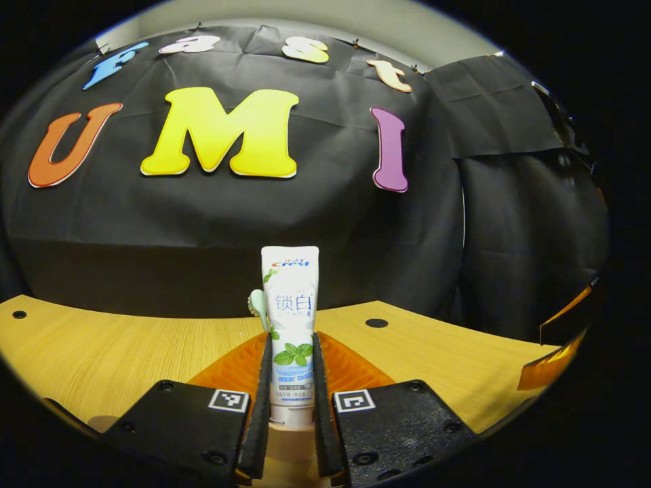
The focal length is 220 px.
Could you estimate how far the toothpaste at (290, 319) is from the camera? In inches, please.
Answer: 4.9 inches.
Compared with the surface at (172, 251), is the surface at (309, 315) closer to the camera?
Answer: Yep.
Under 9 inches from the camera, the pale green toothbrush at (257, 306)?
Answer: Yep.
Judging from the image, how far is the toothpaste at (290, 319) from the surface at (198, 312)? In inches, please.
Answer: 14.4 inches.
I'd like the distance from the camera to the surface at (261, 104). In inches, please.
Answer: 16.8 inches.
